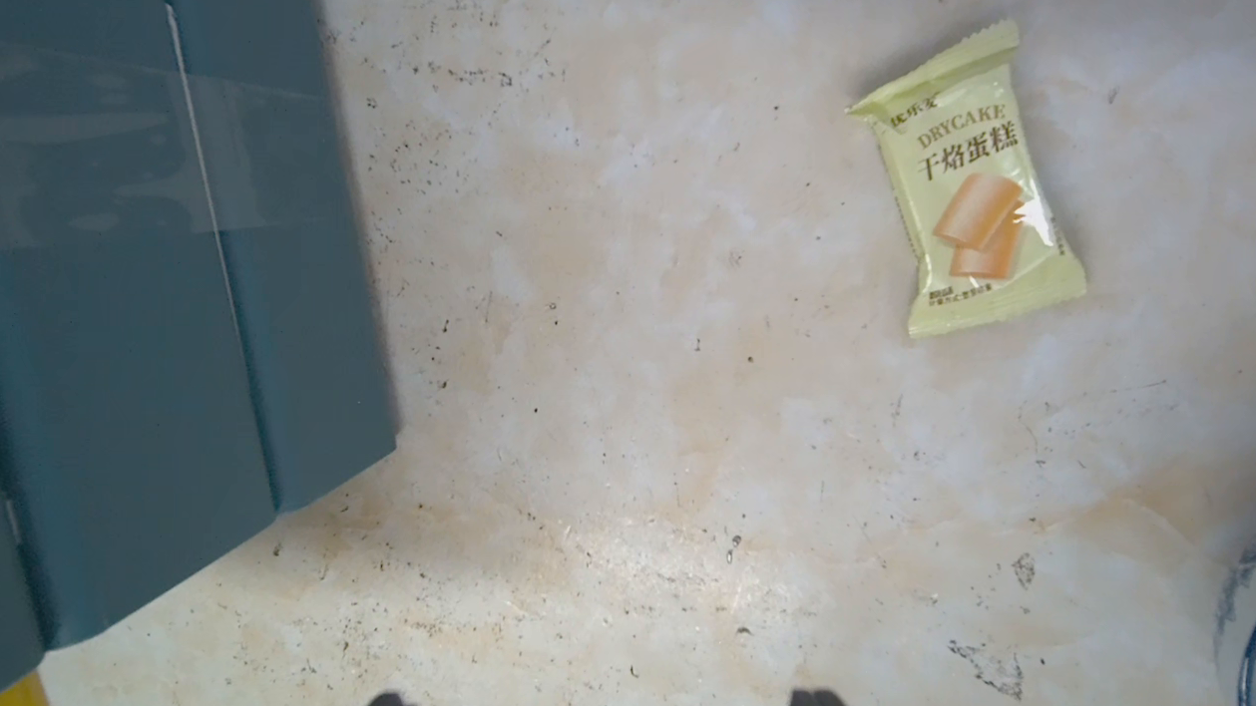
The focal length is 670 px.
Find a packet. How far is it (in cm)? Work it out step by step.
Location: (1003, 267)
Endpoints: (929, 59), (1001, 319)
Apparent size = sqrt((1001 - 929)^2 + (319 - 59)^2) = 270 px
True size ≈ 8.3 cm
Depth = focal length * true size / apparent size = 670 * 8.3 / 270 = 20.6 cm
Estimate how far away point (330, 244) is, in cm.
26.4
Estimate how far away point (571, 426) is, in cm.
27.9
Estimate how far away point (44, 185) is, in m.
0.161
